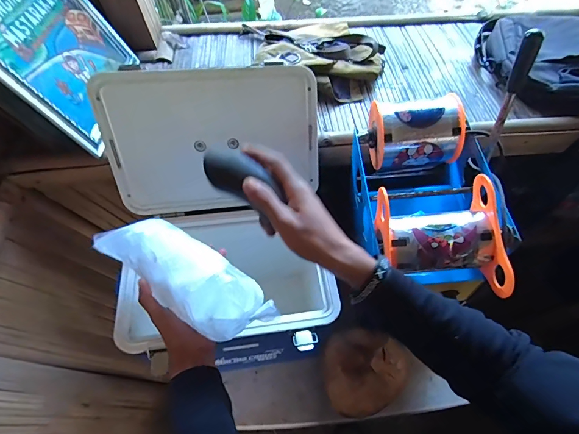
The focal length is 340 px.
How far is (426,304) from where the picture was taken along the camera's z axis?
347mm

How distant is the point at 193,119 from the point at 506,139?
2.119 feet

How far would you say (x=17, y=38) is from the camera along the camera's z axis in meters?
0.615

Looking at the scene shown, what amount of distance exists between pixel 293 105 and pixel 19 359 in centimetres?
66.7

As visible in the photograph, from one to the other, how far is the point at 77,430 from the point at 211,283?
531mm

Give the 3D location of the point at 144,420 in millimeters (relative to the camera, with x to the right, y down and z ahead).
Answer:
(-342, 486, 818)

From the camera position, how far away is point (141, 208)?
673mm

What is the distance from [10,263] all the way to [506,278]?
832 mm

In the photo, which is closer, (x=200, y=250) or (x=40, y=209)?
(x=200, y=250)

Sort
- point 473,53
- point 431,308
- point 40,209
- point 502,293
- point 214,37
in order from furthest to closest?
point 214,37 → point 473,53 → point 40,209 → point 502,293 → point 431,308

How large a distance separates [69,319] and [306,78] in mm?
681

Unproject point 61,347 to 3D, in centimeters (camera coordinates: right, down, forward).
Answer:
(-45.3, 26.4, 71.0)

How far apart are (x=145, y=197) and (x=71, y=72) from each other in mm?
276

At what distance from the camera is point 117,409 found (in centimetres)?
77.8

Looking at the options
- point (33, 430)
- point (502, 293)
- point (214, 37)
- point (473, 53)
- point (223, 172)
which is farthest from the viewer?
point (214, 37)

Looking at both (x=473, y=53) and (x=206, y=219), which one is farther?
(x=473, y=53)

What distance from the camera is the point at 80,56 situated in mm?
729

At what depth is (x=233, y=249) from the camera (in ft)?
2.857

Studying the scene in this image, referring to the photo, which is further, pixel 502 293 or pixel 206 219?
pixel 206 219

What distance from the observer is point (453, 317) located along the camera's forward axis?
13.49 inches

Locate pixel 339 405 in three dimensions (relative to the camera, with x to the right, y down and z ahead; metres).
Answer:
(0.102, 0.379, 0.658)

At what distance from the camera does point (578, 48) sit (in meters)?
0.746

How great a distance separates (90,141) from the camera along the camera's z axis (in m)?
0.668
